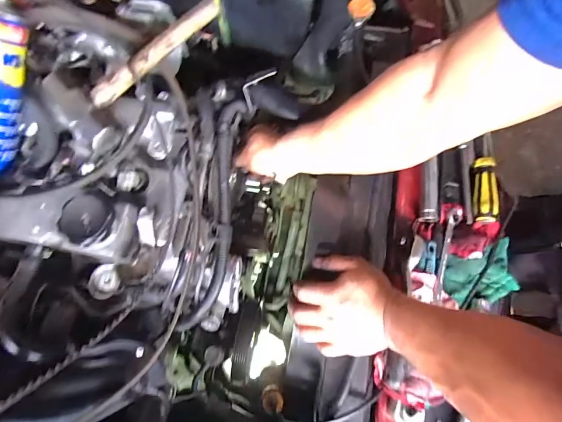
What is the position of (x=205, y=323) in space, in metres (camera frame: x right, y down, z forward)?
(-0.107, 0.160, 0.479)

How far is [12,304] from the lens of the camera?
407 mm

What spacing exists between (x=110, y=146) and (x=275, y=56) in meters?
0.410

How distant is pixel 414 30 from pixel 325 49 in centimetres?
17.4

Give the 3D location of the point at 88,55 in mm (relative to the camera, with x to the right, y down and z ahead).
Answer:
(-301, -244, 520)

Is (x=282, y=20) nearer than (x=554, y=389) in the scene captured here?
No

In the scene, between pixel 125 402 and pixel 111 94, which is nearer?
pixel 125 402

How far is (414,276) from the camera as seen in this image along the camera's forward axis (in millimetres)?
468

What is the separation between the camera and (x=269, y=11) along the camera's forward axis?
1.932ft

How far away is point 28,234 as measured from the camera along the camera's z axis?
430 mm

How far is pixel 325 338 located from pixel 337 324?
2.5 cm

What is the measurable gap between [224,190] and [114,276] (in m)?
0.178

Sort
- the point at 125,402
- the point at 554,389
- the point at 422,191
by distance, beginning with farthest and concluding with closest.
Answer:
the point at 422,191
the point at 125,402
the point at 554,389

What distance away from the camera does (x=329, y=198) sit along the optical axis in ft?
1.718

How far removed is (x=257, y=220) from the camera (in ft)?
2.661

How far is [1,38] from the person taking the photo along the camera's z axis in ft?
1.218

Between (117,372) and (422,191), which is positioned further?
(422,191)

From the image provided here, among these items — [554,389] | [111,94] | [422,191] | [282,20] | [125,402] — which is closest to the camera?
[554,389]

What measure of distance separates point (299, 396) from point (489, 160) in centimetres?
47.0

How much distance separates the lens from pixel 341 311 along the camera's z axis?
0.405 m

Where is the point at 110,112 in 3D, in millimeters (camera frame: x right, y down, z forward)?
(-222, -129, 434)

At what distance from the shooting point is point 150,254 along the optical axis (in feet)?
1.492

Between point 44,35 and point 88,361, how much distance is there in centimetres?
47.5
